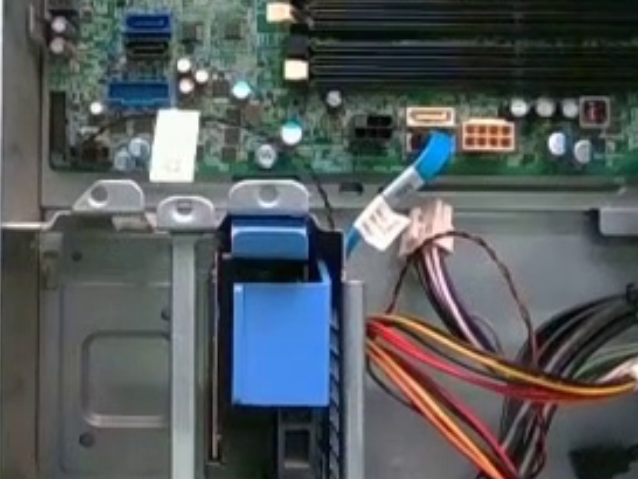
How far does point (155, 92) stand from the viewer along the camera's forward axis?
1.097 feet

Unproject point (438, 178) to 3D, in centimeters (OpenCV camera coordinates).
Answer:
(4.4, -2.3, 35.3)

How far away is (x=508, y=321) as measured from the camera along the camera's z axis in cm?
36.0

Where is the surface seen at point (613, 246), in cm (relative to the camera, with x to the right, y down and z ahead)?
(11.2, 0.2, 36.5)

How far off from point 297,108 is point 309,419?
0.161 metres

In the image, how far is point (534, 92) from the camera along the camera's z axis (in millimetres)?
345

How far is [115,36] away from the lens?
0.335 m

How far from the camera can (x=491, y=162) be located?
0.349m

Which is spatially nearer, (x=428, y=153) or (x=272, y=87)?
(x=428, y=153)

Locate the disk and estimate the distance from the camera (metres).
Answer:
(293, 447), 0.209 metres

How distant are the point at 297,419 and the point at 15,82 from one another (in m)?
0.166

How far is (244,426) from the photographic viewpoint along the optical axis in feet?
0.668

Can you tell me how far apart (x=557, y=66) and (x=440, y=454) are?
0.498 feet

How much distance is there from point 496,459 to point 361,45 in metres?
0.151

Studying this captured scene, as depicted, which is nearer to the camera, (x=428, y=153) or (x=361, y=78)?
(x=428, y=153)

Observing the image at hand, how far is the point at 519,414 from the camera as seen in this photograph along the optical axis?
0.994 feet

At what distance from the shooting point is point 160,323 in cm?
35.3

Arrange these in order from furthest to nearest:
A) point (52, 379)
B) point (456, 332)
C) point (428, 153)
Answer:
point (52, 379), point (456, 332), point (428, 153)
